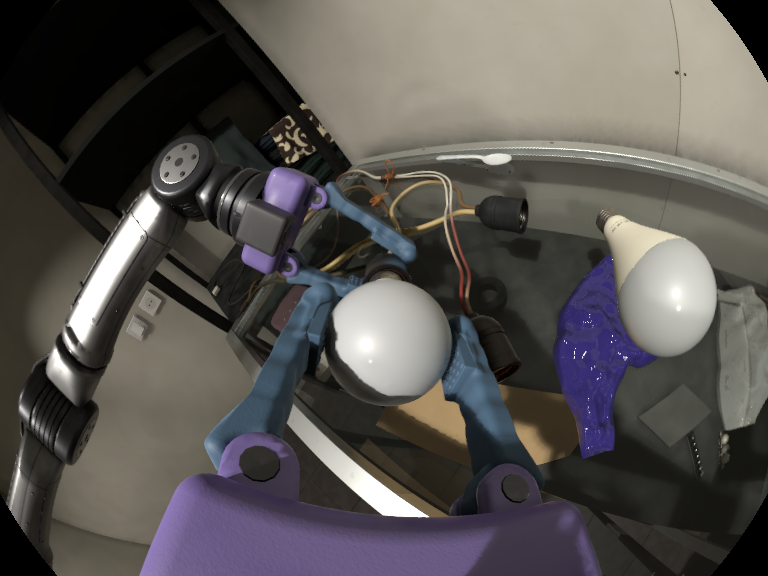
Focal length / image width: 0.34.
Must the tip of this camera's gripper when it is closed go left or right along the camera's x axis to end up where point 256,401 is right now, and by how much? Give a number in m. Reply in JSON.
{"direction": "left", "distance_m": 0.037}

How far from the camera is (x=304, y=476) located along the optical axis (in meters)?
1.117

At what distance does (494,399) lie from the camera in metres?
0.087

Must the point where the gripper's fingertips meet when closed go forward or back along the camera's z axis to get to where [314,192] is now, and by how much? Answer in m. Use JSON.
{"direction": "forward", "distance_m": 0.057}

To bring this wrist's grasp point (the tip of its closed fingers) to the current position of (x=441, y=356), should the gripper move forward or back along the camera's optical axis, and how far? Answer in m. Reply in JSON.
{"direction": "back", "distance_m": 0.033}

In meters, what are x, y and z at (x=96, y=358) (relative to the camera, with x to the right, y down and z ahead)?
(-0.277, 0.068, 0.135)

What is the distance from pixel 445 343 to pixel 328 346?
4.9 cm

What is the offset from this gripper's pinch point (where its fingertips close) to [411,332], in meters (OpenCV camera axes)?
(0.008, -0.003, -0.039)

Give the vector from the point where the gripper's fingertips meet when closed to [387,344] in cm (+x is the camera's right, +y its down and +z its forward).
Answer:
(-0.1, 0.1, -4.1)

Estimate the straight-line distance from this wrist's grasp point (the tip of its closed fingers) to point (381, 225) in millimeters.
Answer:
99

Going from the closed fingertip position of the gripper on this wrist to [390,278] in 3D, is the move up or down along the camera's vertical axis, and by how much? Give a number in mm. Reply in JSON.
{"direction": "up", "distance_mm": 26}

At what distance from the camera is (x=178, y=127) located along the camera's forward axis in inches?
25.66

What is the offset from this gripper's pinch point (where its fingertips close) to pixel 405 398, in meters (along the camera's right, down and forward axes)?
(0.006, 0.026, -0.034)

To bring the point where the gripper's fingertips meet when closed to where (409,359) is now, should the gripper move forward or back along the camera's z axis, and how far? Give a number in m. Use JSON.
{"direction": "back", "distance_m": 0.041}

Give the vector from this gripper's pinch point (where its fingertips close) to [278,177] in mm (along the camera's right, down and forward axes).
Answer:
(-82, -102, 40)

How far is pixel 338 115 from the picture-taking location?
0.498 metres

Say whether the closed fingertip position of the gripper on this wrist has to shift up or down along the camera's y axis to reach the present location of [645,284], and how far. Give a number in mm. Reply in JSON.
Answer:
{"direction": "up", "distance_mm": 21}

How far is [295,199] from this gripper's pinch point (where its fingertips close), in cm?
12.0

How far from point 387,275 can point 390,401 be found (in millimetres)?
94

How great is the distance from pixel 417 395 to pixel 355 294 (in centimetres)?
5.0
